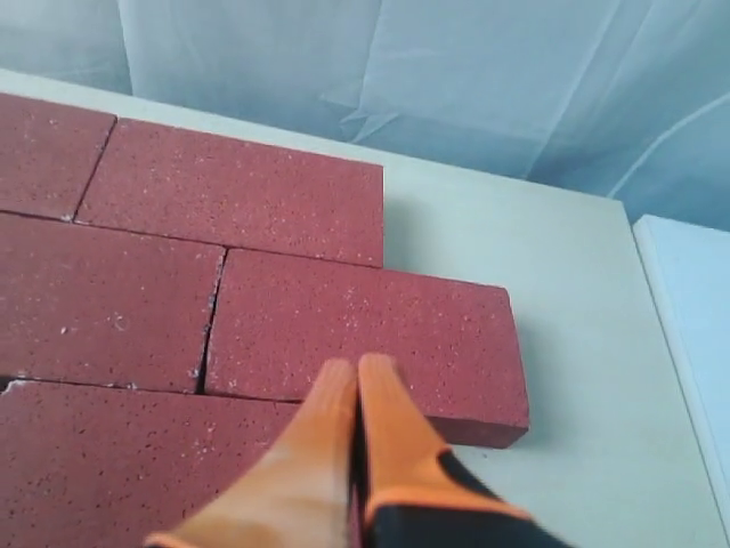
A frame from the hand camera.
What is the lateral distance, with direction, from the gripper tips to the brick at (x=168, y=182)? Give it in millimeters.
left 153 millimeters
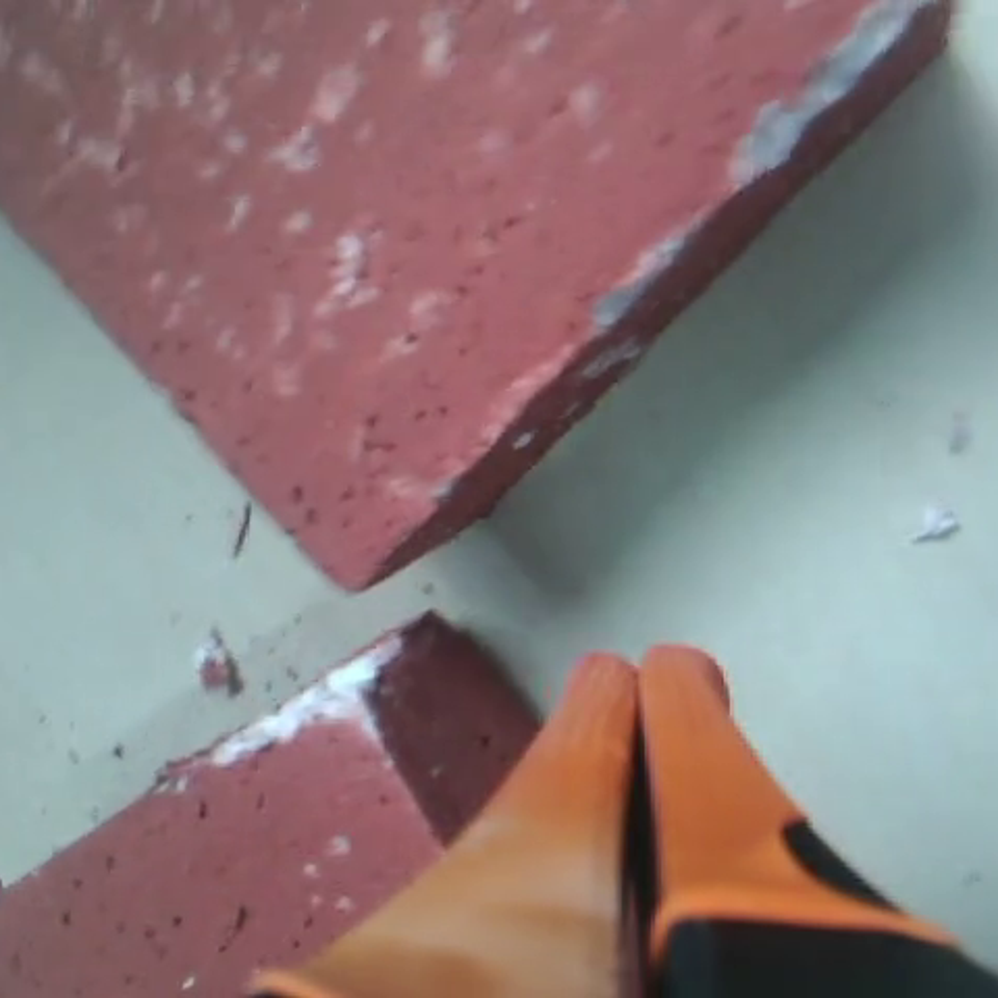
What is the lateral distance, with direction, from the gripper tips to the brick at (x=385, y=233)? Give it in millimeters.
left 37 millimeters
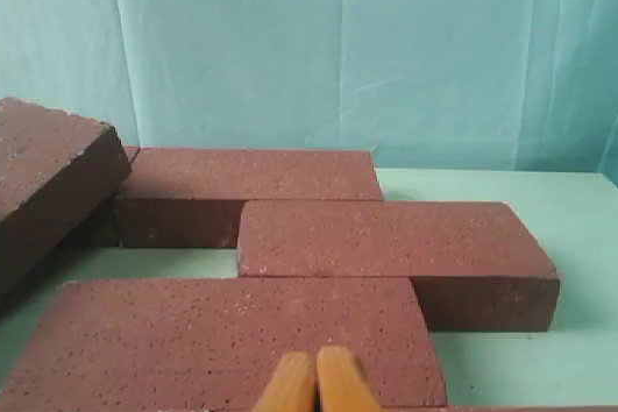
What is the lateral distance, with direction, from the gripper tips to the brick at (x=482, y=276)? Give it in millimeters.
right 116 millimeters
